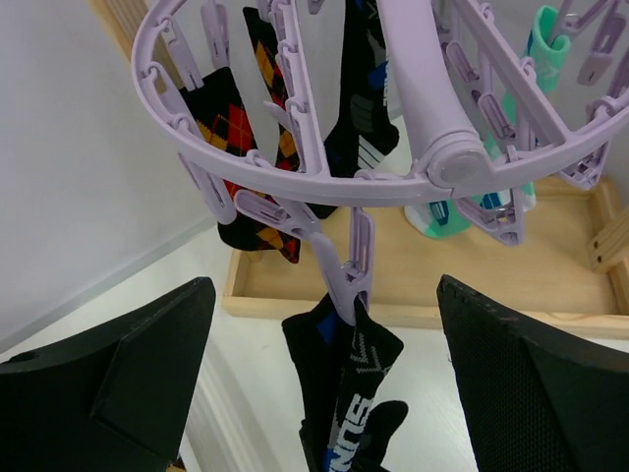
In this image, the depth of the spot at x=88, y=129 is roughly 47.7 cm.
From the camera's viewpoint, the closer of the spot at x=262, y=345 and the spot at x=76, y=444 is the spot at x=76, y=444.
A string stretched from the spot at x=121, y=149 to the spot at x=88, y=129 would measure 5.0 cm.
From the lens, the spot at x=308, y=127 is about 18.4 cm away.
